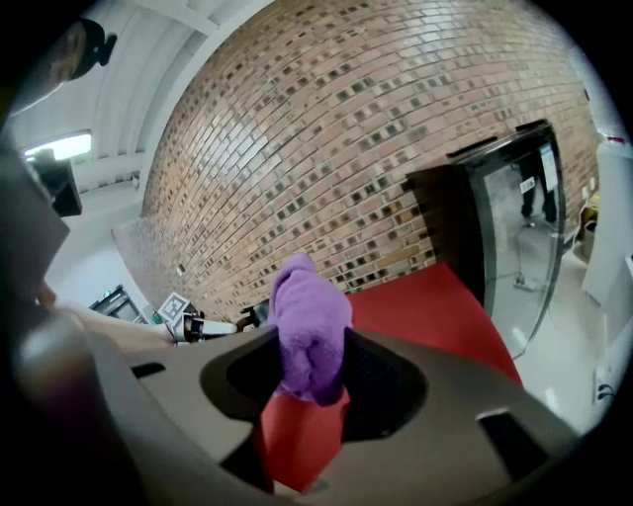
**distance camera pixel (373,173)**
58.4 cm

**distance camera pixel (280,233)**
83.8 cm

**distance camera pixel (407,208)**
60.0 cm

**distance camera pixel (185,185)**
88.9 cm

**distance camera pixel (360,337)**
7.7 cm

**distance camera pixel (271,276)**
100.1 cm

